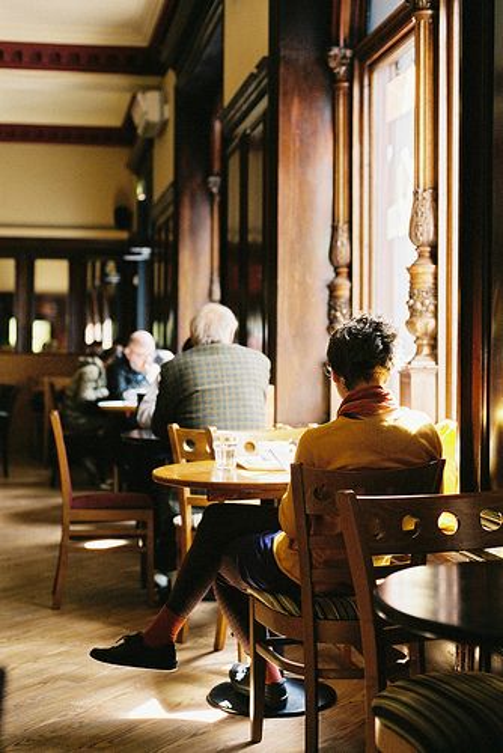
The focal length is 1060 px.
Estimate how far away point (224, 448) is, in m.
3.82
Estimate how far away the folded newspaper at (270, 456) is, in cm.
390.8
